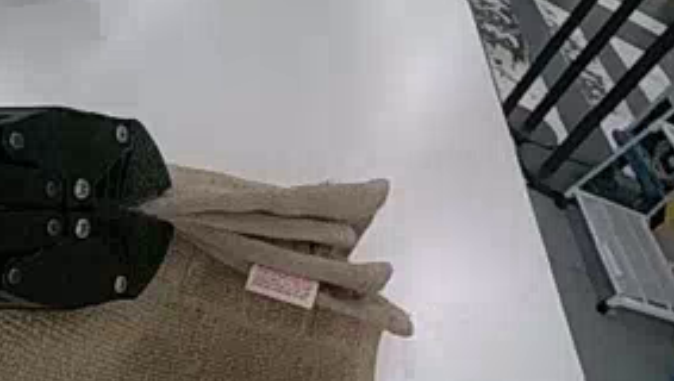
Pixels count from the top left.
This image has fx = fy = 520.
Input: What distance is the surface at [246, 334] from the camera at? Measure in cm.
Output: 24.7
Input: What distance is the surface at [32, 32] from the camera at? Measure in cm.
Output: 34.6
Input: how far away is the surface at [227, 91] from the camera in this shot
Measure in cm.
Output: 38.9
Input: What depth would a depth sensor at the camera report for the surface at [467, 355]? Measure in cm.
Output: 30.8
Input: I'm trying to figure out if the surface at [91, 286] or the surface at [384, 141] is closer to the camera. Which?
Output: surface at [91, 286]
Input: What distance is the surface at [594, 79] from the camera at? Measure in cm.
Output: 341.1
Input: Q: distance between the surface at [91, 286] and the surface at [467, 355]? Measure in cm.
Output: 22.8
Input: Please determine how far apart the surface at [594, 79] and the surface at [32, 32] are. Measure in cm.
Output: 366.6
